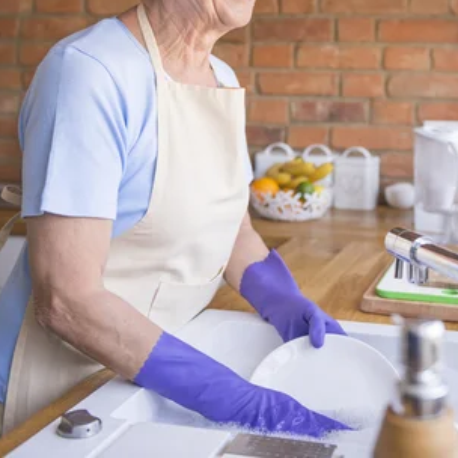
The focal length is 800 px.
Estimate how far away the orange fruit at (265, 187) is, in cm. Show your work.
Edge pixels: (250, 185), (279, 186)
Real size ≈ 7.7 cm
Size in pixels = sqrt((279 - 250)^2 + (186 - 185)^2) = 29 px
Depth = focal length * real size / size in pixels = 800 * 7.7 / 29 = 212.4 cm
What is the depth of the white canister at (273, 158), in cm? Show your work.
Edge pixels: (254, 177), (296, 152)
Real size ≈ 14.6 cm
Size in pixels = sqrt((296 - 254)^2 + (177 - 152)^2) = 49 px
Depth = focal length * real size / size in pixels = 800 * 14.6 / 49 = 238.4 cm
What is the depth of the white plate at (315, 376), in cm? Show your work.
Edge pixels: (261, 361), (382, 417)
Real size ≈ 18.0 cm
Size in pixels = sqrt((382 - 261)^2 + (417 - 361)^2) = 133 px
Depth = focal length * real size / size in pixels = 800 * 18.0 / 133 = 108.3 cm
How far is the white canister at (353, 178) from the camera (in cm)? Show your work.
Edge pixels: (356, 146), (356, 210)
Real size ≈ 18.7 cm
Size in pixels = 210 - 146 = 64 px
Depth = focal length * real size / size in pixels = 800 * 18.7 / 64 = 233.8 cm
